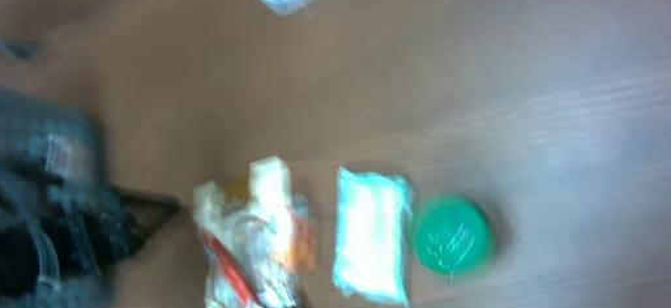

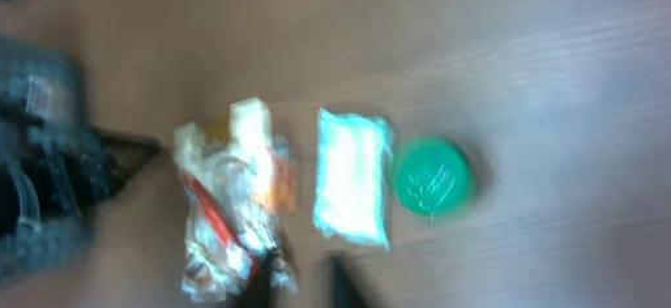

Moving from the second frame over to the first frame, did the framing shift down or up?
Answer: up
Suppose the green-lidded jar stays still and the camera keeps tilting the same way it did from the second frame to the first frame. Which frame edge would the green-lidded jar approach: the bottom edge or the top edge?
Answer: the bottom edge
